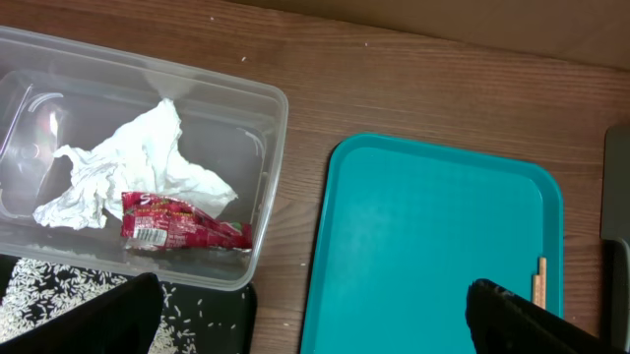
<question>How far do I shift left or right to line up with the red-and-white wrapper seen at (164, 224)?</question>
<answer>My estimate is 15.5 cm left.</answer>
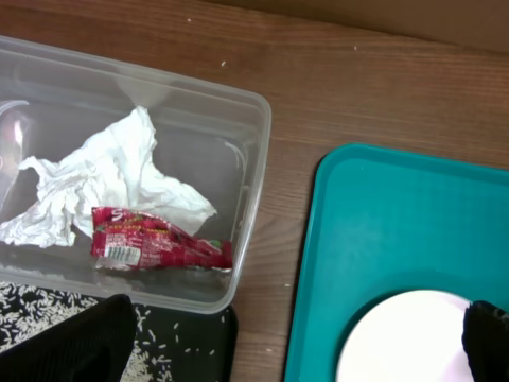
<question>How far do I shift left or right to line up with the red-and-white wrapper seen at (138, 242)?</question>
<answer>My estimate is 15.5 cm left.</answer>
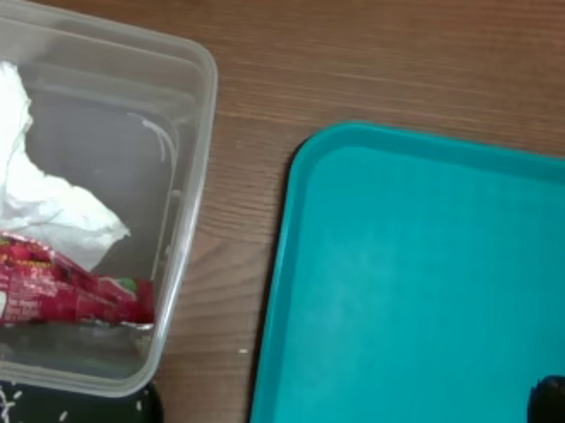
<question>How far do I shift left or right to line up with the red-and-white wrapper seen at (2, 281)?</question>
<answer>My estimate is 15.5 cm left.</answer>
